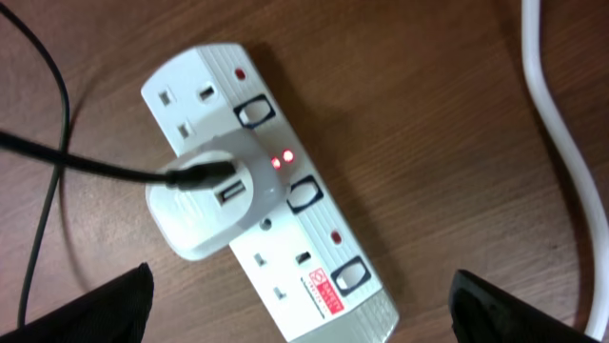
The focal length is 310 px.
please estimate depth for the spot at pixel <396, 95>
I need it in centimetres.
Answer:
18.6 cm.
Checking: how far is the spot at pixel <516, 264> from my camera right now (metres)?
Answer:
0.184 m.
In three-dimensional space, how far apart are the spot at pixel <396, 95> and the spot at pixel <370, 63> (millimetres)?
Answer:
25 mm.
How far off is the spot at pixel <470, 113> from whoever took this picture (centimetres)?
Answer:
18.2 cm.
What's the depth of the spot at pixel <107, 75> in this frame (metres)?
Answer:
0.208 m.
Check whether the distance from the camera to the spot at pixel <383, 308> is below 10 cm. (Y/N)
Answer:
N.
